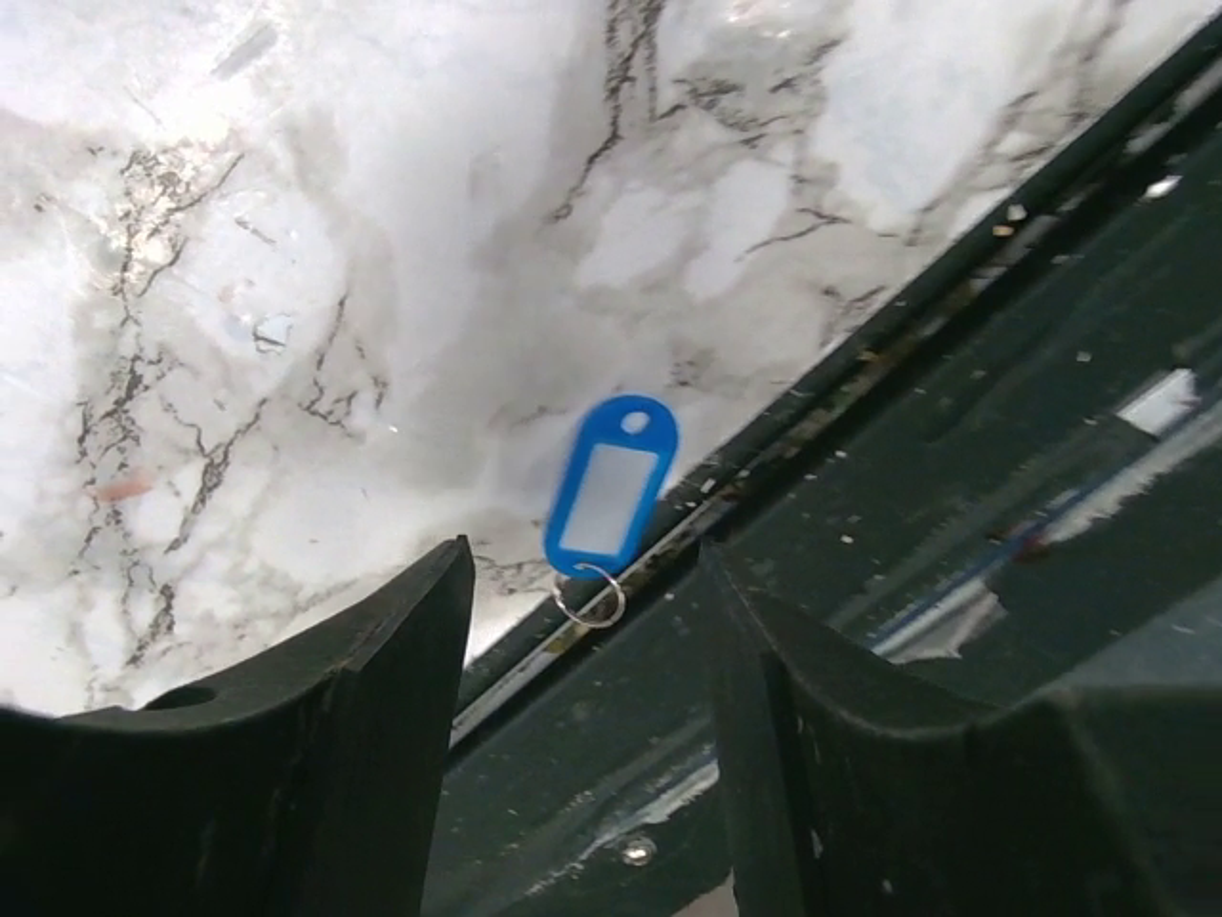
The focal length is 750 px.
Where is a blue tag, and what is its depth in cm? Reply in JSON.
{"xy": [625, 447], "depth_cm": 16.4}
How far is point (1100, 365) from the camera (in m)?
0.168
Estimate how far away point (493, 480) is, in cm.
16.5
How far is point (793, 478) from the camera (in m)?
0.176
